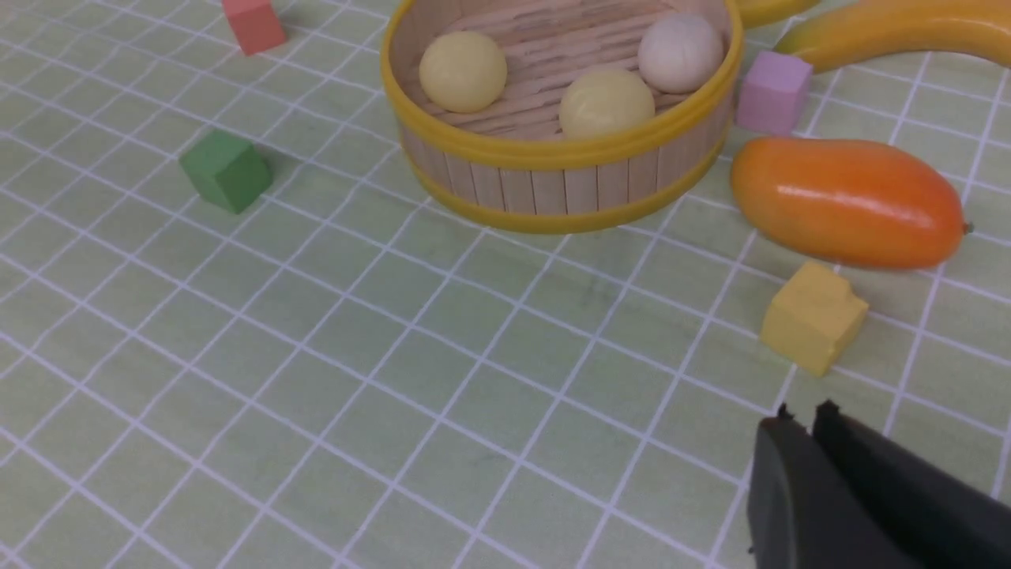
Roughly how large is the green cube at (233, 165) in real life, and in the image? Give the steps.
True size ≈ 4.9 cm
Edges: (199, 194), (254, 148)
Apparent size = √((254 − 199)² + (194 − 148)²) = 72 px
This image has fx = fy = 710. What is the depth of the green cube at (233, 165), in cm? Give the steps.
Depth = focal length × true size / apparent size = 710 × 4.9 / 72 = 48.3 cm
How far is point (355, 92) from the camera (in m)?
0.531
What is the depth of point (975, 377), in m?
0.347
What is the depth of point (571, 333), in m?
0.386
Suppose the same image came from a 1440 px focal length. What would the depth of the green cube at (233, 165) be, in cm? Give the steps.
Depth = focal length × true size / apparent size = 1440 × 4.9 / 72 = 98.0 cm
